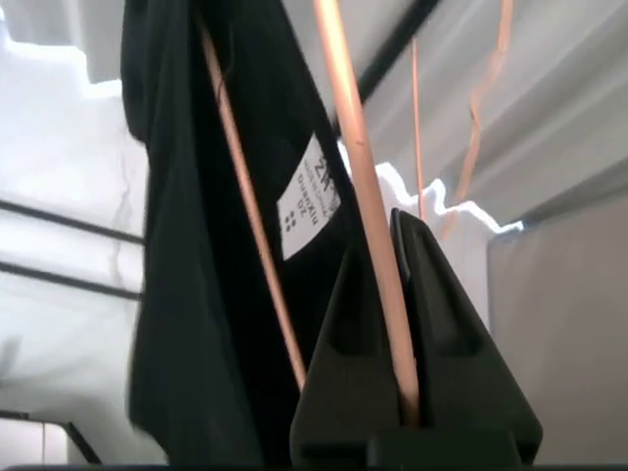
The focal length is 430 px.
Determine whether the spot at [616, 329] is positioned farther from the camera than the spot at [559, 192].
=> no
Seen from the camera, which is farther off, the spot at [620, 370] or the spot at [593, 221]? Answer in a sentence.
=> That would be the spot at [593, 221].
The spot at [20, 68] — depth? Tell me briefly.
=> 114.6 cm.
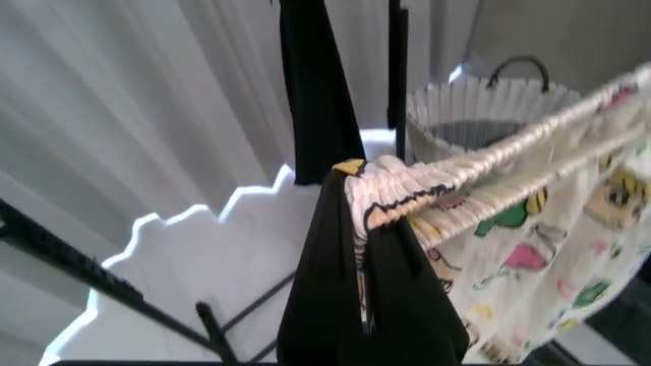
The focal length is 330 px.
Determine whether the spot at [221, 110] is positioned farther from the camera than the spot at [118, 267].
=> no
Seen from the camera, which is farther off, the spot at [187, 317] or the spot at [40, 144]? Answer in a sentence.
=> That would be the spot at [187, 317].
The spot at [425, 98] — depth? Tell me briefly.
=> 94.8 cm.
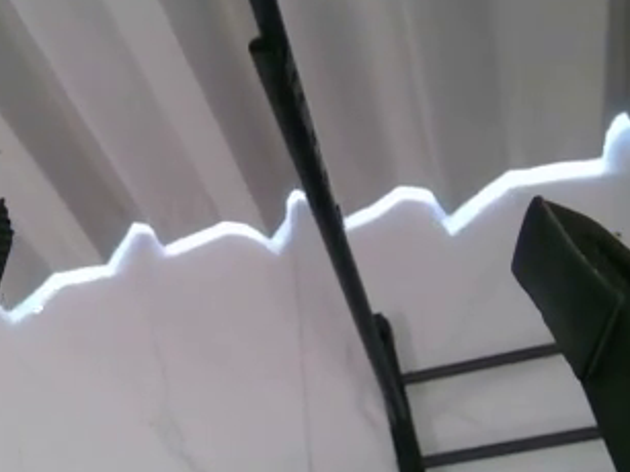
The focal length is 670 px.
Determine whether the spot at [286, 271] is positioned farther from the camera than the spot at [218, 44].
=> yes
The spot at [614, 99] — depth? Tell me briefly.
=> 118.9 cm.
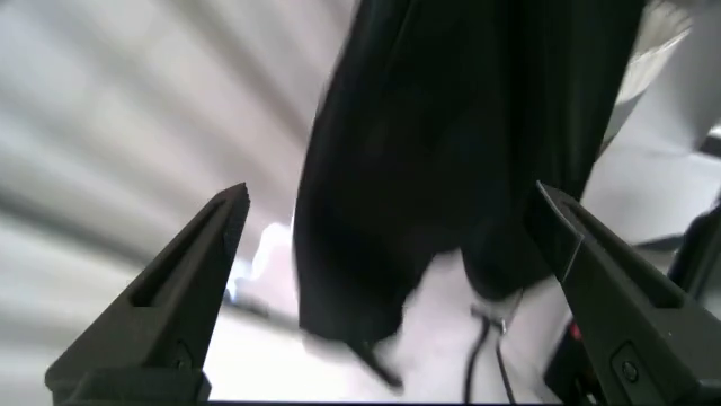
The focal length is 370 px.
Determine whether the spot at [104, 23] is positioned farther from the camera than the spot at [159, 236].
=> no
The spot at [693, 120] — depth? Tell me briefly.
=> 109.1 cm.
